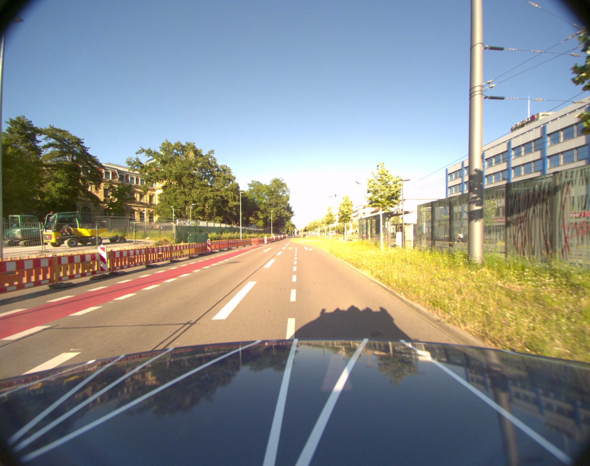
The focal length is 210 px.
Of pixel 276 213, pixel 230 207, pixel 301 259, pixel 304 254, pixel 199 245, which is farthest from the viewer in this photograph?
pixel 276 213

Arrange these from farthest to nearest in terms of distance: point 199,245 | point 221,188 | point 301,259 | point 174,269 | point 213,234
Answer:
1. point 221,188
2. point 213,234
3. point 199,245
4. point 301,259
5. point 174,269

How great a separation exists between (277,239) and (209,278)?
143 feet

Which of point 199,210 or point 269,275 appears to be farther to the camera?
point 199,210

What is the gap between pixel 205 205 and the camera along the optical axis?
1948 inches

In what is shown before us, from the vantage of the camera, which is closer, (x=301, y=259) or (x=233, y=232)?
(x=301, y=259)

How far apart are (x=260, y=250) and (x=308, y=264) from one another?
37.1ft

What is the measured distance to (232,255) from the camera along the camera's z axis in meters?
17.3

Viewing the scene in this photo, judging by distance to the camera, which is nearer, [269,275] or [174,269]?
[269,275]

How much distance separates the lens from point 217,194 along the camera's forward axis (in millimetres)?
46230

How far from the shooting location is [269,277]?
316 inches

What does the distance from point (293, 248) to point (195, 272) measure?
1348 centimetres

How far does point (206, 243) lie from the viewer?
18.8 m

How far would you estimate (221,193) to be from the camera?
48.3 meters

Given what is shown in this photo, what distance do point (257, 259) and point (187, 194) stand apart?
1521 inches

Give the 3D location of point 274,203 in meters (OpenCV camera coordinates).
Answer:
(-7.73, -11.05, 72.69)

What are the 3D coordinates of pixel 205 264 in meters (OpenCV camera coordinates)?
(-5.50, 1.77, 12.63)

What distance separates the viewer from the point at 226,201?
59.2 m

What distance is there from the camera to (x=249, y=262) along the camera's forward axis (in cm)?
1272

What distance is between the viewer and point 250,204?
226 feet

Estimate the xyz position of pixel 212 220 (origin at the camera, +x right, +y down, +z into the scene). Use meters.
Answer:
(-19.05, -3.43, 46.98)

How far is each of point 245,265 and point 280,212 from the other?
217 ft

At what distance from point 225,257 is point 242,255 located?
1.35m
